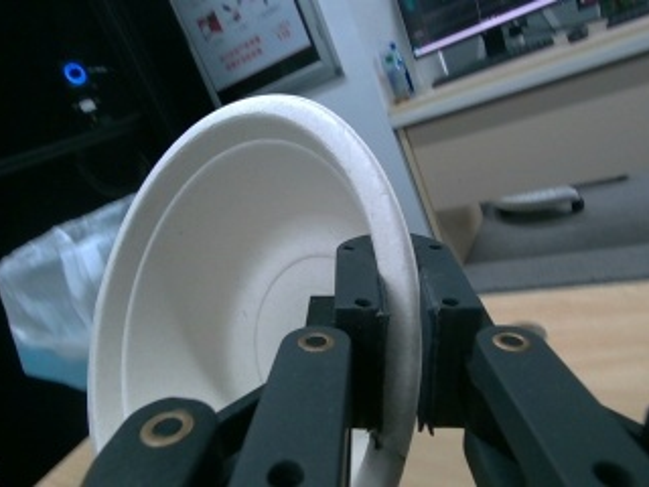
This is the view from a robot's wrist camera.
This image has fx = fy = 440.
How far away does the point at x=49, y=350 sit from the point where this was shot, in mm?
It's roughly 304 mm from the lens.
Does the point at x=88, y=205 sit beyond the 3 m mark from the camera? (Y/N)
N
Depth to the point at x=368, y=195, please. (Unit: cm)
Estimated at 9.7 cm.
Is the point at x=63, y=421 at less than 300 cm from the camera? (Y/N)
Y
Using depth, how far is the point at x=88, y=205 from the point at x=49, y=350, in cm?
It comes to 136.4 cm.
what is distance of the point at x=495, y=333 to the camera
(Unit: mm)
The point at x=495, y=333 sits about 70 mm away.
